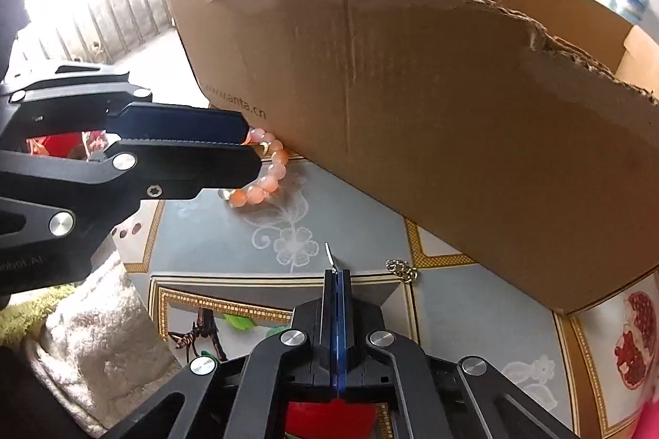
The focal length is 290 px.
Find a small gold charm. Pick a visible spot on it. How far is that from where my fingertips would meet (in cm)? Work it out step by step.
Where the fingertips would meet: at (344, 290), depth ≈ 12.9 cm
Small gold charm: at (402, 269), depth ≈ 13.8 cm
Forward = object depth − fingertip depth = 13.8 − 12.9 = 0.9 cm
Right of the fingertips ≈ 2.8 cm
Down from the fingertips ≈ -0.8 cm
Distance = √(forward² + right² + down²) = √(0.9² + 2.8² + (-0.8)²) = 3.0 cm
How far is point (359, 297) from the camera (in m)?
0.13
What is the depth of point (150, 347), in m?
0.13
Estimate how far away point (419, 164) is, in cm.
11.4
